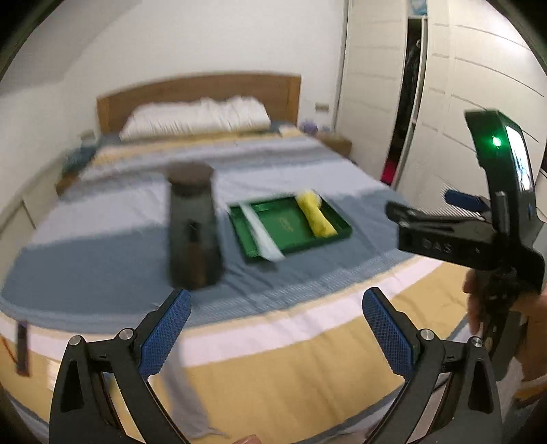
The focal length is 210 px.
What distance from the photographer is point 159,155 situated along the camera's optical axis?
0.998 meters

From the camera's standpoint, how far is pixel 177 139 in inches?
45.58

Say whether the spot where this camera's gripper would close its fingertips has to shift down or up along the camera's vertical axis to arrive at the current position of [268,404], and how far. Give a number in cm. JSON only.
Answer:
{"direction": "down", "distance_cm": 23.2}

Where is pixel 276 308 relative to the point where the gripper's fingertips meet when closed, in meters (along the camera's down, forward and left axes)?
(0.113, 0.256, -0.003)

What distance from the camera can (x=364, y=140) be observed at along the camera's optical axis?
1.624 metres

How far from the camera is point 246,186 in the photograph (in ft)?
2.442

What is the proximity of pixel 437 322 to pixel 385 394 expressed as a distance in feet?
0.732

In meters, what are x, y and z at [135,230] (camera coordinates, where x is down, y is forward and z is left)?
(-0.002, 0.517, 0.401)

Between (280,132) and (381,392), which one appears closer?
(381,392)

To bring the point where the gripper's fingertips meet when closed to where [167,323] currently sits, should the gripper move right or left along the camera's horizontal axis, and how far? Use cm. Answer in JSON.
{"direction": "left", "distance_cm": 4.7}

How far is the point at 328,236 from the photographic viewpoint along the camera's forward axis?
534 millimetres

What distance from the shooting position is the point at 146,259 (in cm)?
44.4

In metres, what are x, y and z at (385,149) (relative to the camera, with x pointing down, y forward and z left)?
(-0.669, 1.472, -0.906)

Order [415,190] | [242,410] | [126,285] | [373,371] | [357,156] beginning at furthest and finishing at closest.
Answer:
[357,156], [415,190], [126,285], [373,371], [242,410]

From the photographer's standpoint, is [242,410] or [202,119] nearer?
[242,410]

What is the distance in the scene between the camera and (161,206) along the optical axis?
617 millimetres

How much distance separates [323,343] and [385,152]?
1.644 metres

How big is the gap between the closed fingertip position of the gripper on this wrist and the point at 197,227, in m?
0.236

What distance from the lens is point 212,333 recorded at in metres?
0.334

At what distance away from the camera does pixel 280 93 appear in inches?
61.99

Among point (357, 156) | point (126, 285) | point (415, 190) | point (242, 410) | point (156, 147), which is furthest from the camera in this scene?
point (357, 156)

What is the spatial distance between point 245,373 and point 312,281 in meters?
0.237

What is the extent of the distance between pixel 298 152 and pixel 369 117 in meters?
0.959

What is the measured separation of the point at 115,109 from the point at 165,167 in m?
1.090

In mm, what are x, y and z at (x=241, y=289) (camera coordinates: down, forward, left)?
(119, 416, 67)

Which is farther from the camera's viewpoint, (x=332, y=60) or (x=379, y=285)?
(x=332, y=60)
